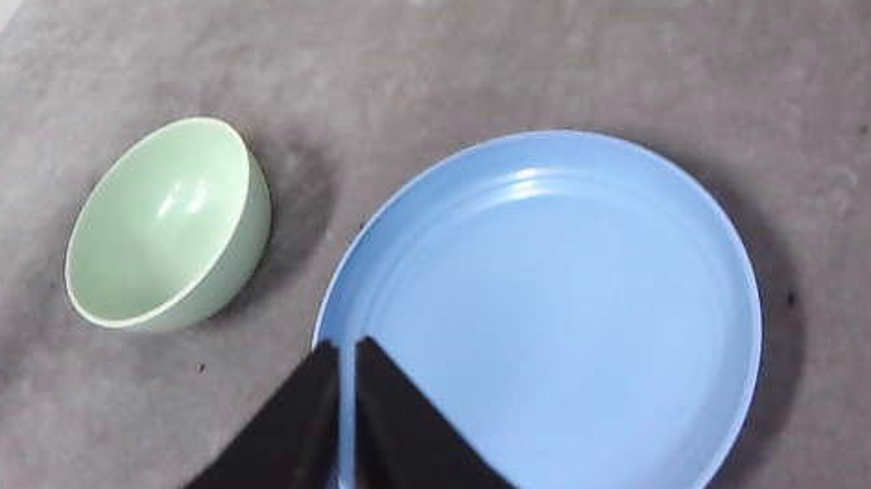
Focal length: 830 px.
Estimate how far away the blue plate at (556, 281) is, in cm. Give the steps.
Actual span ≈ 18.9 cm
Opposite edges: (331, 285), (754, 380)
Span in the image = √((754 − 331)² + (380 − 285)²) = 434 px
Distance = focal length × actual span ÷ span in the image = 830 × 18.9 ÷ 434 = 36.1 cm
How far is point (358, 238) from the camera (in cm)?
41.6
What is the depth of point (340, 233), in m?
0.47
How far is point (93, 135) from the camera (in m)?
0.67
